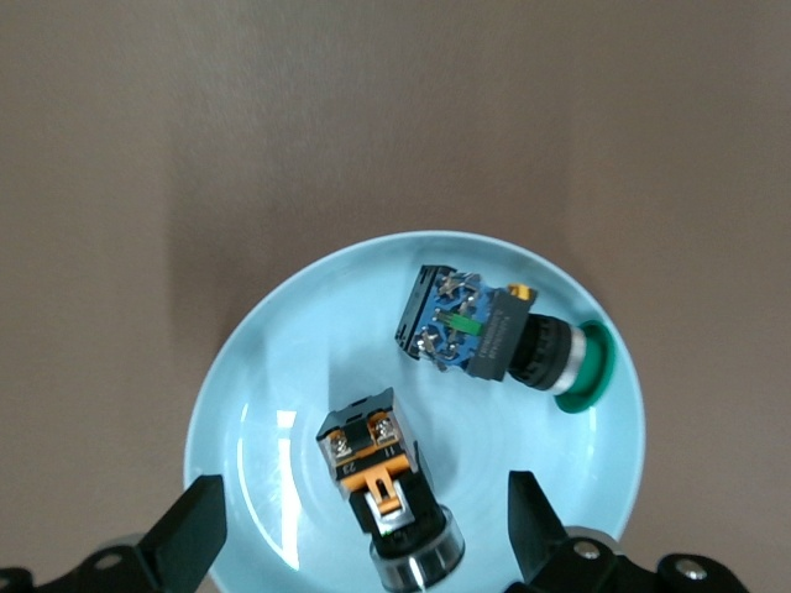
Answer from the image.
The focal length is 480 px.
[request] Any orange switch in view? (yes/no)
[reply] yes
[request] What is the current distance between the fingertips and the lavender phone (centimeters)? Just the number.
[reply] not in this picture
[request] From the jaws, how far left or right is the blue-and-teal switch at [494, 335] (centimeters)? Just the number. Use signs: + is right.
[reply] 4.4
